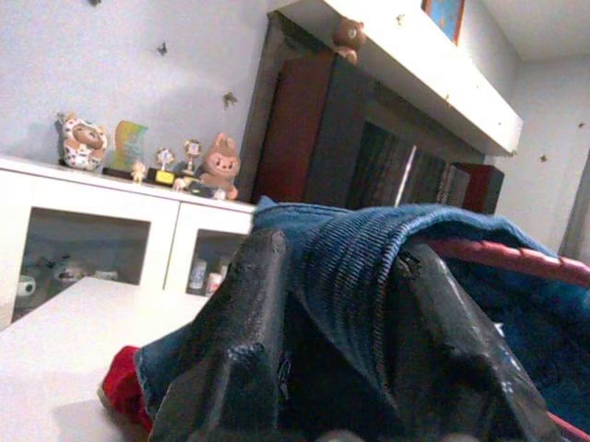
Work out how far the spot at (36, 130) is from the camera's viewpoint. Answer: Estimated at 1000 mm.
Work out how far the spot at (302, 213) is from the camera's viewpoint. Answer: Estimated at 123 mm.
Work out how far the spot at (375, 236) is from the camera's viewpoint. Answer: Estimated at 85 mm.
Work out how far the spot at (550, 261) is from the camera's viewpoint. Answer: Estimated at 100 mm.
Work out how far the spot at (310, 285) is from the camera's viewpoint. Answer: Estimated at 93 mm.
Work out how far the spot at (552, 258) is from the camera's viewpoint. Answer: Estimated at 101 mm.
